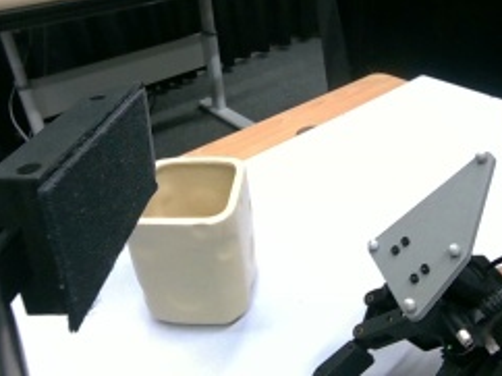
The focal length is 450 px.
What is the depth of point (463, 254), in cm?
20.5
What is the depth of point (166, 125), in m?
2.09
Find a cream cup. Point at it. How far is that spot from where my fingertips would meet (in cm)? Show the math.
Where the fingertips would meet: pixel (341, 152), depth ≈ 11.2 cm
Cream cup: pixel (196, 242), depth ≈ 29.9 cm
Forward = object depth - fingertip depth = 29.9 - 11.2 = 18.7 cm
Right of the fingertips ≈ -7.9 cm
Down from the fingertips ≈ 7.1 cm
Total distance = sqrt(forward^2 + right^2 + down^2) = sqrt(18.7^2 + (-7.9)^2 + 7.1^2) = 21.5 cm
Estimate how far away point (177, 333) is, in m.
0.35
